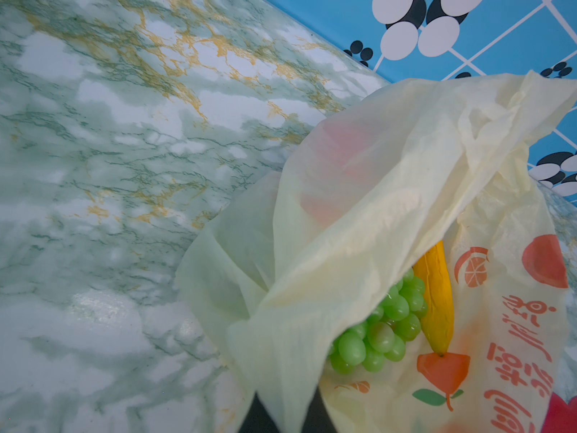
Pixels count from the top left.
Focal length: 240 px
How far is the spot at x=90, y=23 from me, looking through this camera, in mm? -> The spot at x=90, y=23 sits about 210mm away.
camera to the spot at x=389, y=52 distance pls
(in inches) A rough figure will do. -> The spot at x=389, y=52 sits about 16in away.
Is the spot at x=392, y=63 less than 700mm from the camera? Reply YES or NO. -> YES.
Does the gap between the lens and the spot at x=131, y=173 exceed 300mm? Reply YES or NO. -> NO.
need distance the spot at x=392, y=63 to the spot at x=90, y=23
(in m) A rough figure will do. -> They're about 0.43m apart.
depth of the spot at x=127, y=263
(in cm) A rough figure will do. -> 17cm.
